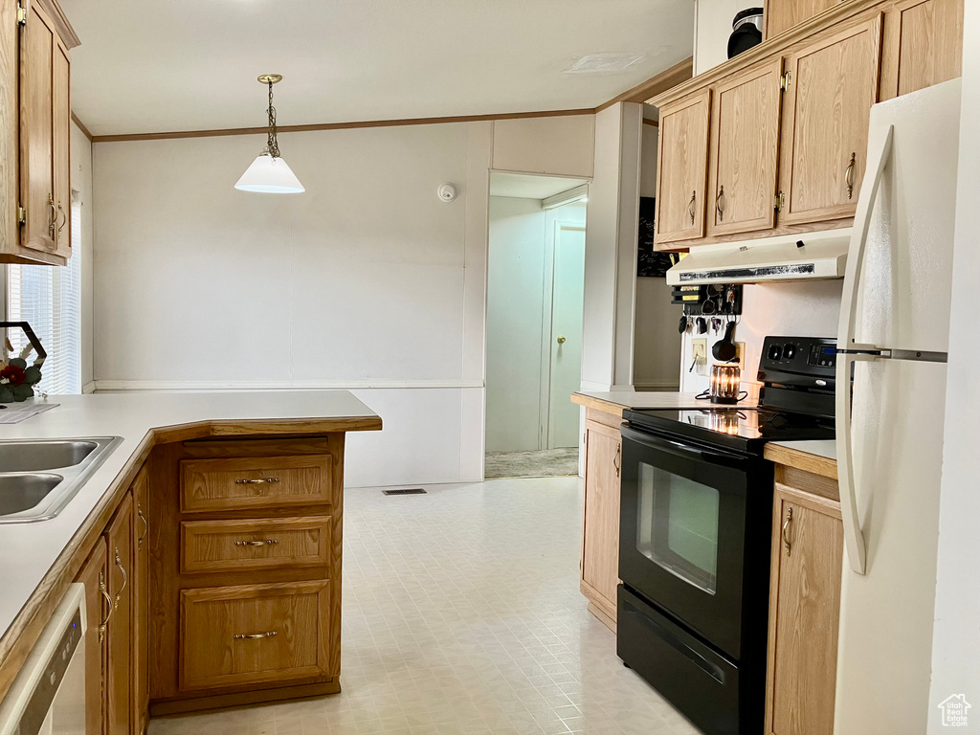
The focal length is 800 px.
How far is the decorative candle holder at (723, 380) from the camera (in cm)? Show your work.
Edge pixels: (725, 363), (725, 404)
True size ≈ 15.7 cm
Size in pixels = 404 - 363 = 41 px
Distance = focal length * true size / size in pixels = 800 * 15.7 / 41 = 306.3 cm
